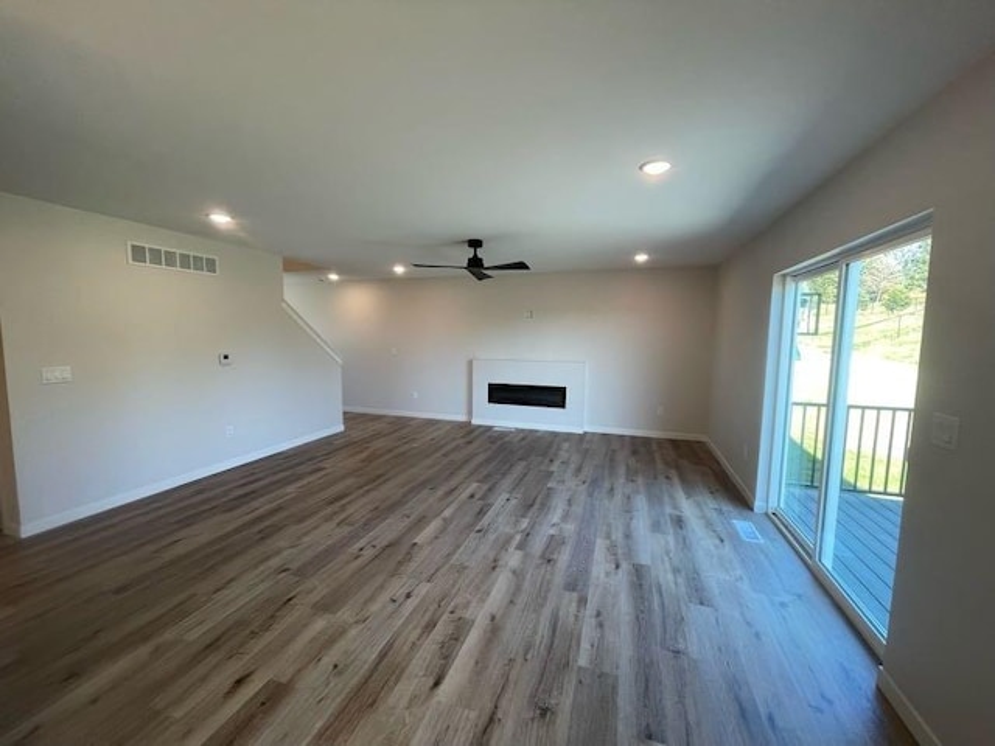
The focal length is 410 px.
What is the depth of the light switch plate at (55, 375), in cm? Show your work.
Endpoints: (41, 375), (72, 373)
Physical span: about 24.1 cm
Span in pixels = sqrt((72 - 41)^2 + (375 - 373)^2) = 31 px
Distance from the camera = focal length * physical span / span in pixels = 410 * 24.1 / 31 = 318.7 cm
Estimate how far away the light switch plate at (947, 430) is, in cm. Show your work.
Endpoints: (945, 414), (945, 448)
Physical span: about 12.9 cm
Span in pixels = 448 - 414 = 34 px
Distance from the camera = focal length * physical span / span in pixels = 410 * 12.9 / 34 = 155.6 cm
